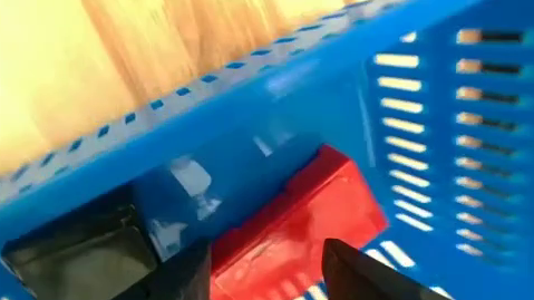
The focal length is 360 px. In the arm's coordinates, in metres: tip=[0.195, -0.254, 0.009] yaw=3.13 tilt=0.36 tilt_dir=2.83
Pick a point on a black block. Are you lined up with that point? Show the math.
Black block: pixel (83, 257)
Going straight down, the gripper lands at: (261, 243)
Gap right in the image ≈ -0.050 m
Gap up in the image ≈ 0.010 m (as if seen from straight overhead; perspective puts the point's pixel below the landing spot)
Image right, in the arm's axes = (cos(yaw), sin(yaw)) = (cos(3.13), sin(3.13)) = (-1.000, 0.012)
Image up, in the arm's axes = (-sin(yaw), cos(yaw)) = (-0.012, -1.000)
Move = gap right × image right + gap up × image up = -0.050 × (-1.000, 0.012) + 0.010 × (-0.012, -1.000) = (0.050, -0.011) m
Target = tip + move = (0.195, -0.254) + (0.050, -0.011) = (0.245, -0.265) m
Length of the move = √(0.050² + (-0.011)²) = 0.051 m
Lined up (within 0.02 m)? 0.051 ≥ 0.02, so no
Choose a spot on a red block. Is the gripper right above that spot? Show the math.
Red block: pixel (294, 248)
Going straight down, the gripper lands at: (261, 243)
Gap right in the image ≈ 0.012 m
Gap up in the image ≈ -0.004 m
Image right, in the arm's axes = (cos(yaw), sin(yaw)) = (cos(3.13), sin(3.13)) = (-1.000, 0.012)
Image up, in the arm's axes = (-sin(yaw), cos(yaw)) = (-0.012, -1.000)
Move = gap right × image right + gap up × image up = 0.012 × (-1.000, 0.012) + (-0.004) × (-0.012, -1.000) = (-0.012, 0.004) m
Target = tip + move = (0.195, -0.254) + (-0.012, 0.004) = (0.183, -0.250) m
Length of the move = √((-0.012)² + 0.004²) = 0.013 m
Lined up (within 0.02 m)? 0.013 < 0.02, so yes
